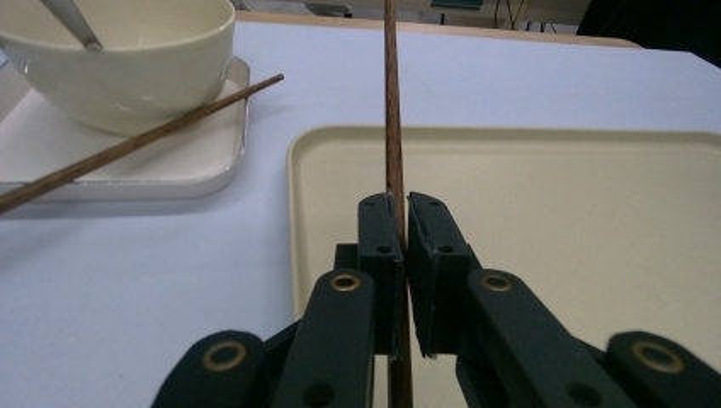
<question>The spot at (84, 252) and the beige tray at (553, 211): which of them is farther from the lens?
[A] the spot at (84, 252)
[B] the beige tray at (553, 211)</question>
<answer>B</answer>
<question>From where this photo was taken, how far away is the small white tray at (182, 157)?
[A] 12 cm
[B] 22 cm</question>
<answer>B</answer>
<question>Verify: the spot at (101, 378) has smaller depth from the camera than the cream bowl at (128, 58).
[A] Yes
[B] No</question>
<answer>A</answer>
<question>How far does the spot at (33, 223) lie from the point of view of this shot?
[A] 33 cm
[B] 18 cm</question>
<answer>B</answer>
